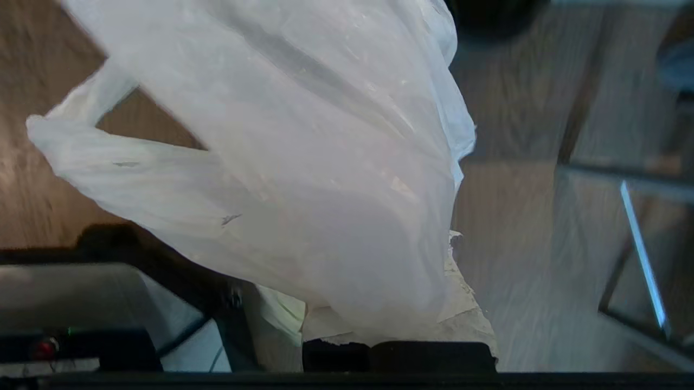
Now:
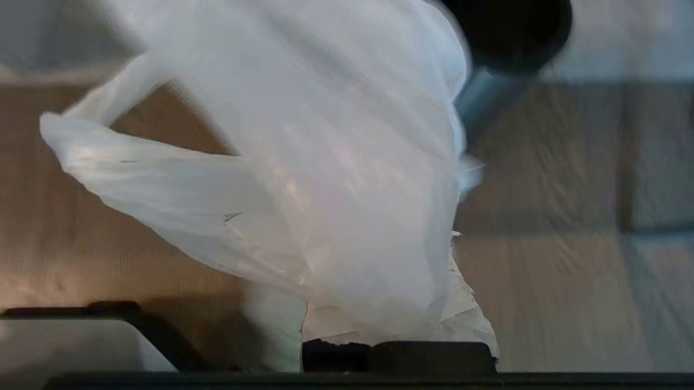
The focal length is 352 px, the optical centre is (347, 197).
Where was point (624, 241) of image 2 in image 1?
[559, 173]
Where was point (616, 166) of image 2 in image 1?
[574, 99]
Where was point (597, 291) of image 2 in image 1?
[526, 212]
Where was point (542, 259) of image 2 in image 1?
[487, 186]
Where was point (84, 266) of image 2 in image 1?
[67, 193]
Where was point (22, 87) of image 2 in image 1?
out of view
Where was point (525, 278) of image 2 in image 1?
[470, 201]
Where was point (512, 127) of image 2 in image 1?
[484, 55]
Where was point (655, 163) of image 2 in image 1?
[610, 96]
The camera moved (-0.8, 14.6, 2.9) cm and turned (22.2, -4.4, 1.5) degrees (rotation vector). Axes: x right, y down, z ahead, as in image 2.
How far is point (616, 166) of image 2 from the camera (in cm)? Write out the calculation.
In image 1: (574, 99)
Lens distortion: small
Corrected for the turn = (574, 99) rotated by (-22.2, 4.4, -1.5) degrees = (605, 230)
Disparity in y = 230 − 166 = 64 px
Pixels from centre = 230 − 197 = 33 px
Depth = (focal length × move down − pixels from centre × move ahead) ÷ disparity = (352 × 14.6 − 33 × 2.9) ÷ 64 = (5139.2 − 95.7) ÷ 64 = 5043.5 ÷ 64 = 78.8 cm
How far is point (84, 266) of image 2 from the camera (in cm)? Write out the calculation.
In image 1: (67, 193)
Lens distortion: small
Corrected for the turn = (67, 193) rotated by (-22.2, 4.4, -1.5) degrees = (92, 340)
Disparity in y = 340 − 266 = 74 px
Pixels from centre = 340 − 197 = 143 px
Depth = (focal length × move down − pixels from centre × move ahead) ÷ disparity = (352 × 14.6 − 143 × 2.9) ÷ 74 = (5139.2 − 414.7) ÷ 74 = 4724.5 ÷ 74 = 63.8 cm
